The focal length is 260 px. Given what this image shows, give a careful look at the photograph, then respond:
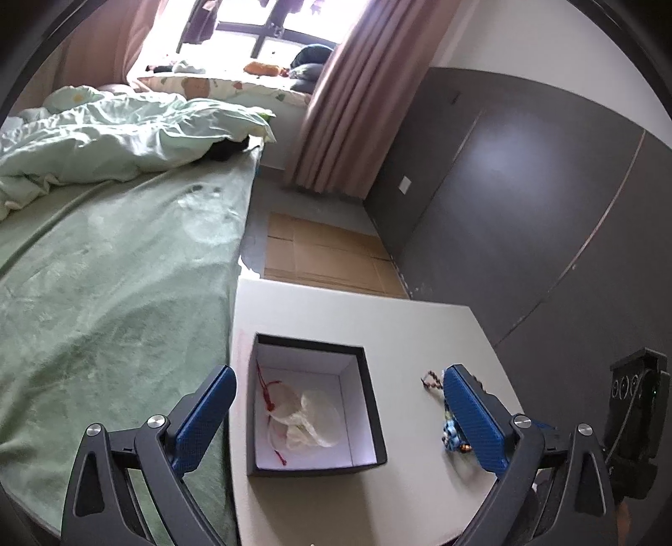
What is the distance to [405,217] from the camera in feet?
4.414

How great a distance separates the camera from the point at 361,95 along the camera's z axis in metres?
1.191

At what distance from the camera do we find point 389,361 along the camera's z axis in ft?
1.055

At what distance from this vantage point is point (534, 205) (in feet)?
2.074

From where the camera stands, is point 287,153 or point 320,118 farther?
point 287,153

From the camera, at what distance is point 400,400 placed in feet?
0.930

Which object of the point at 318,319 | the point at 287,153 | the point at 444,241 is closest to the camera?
the point at 318,319

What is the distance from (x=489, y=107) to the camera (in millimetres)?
773

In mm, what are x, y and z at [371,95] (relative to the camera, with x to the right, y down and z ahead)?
(199, -1157, 1187)

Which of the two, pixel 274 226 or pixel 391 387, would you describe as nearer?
pixel 391 387

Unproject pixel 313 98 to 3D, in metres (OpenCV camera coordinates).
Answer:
(-0.144, -1.140, 1.210)

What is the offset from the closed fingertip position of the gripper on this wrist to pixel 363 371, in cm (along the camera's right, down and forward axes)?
(2.5, 3.9, 10.1)

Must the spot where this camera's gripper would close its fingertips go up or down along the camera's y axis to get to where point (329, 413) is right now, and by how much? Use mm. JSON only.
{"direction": "down", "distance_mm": 79}

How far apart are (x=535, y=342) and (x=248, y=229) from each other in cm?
125.4

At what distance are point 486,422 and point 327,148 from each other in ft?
5.411

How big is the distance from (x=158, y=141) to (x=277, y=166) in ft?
4.168

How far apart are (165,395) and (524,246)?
94.1 centimetres

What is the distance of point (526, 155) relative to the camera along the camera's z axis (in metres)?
0.644

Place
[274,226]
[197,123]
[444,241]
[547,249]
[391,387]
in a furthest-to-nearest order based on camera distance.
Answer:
[274,226] > [444,241] > [547,249] > [197,123] > [391,387]

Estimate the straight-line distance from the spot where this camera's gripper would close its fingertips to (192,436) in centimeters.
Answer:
8.2

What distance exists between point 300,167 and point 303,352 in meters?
1.545

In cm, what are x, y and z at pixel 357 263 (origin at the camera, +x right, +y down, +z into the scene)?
(9.7, -13.9, 127.6)

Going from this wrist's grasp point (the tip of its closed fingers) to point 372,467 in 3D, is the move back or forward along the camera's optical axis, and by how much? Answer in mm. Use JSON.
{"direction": "forward", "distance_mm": 43}

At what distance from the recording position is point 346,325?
34.0 centimetres

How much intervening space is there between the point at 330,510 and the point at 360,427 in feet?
0.284

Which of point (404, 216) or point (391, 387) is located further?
point (404, 216)

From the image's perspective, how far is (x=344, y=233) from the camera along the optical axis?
1451mm
